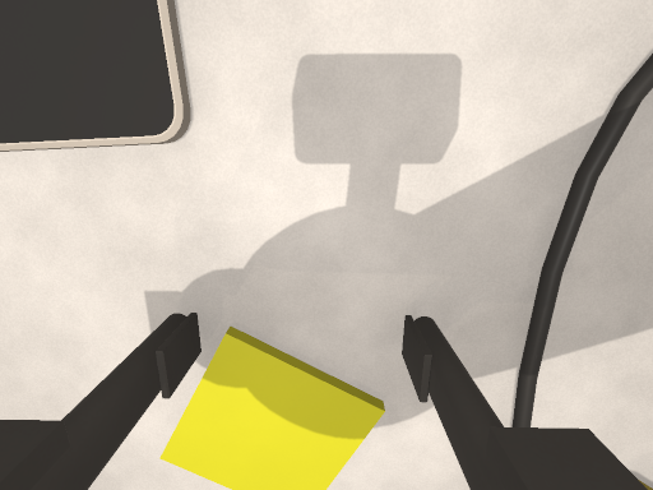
How far into the scene is the tile near 269,420, counting from the camera in cm? 12.5 centimeters.
What's the depth to point 523,350 in cm? 11.9 centimeters.
dist point 44,280 to the tile near 269,420 in cm? 10.3 centimeters.
Find the real distance, not the image one, between point 0,304 and point 134,254. (Unit: cm) 6.1 centimeters.
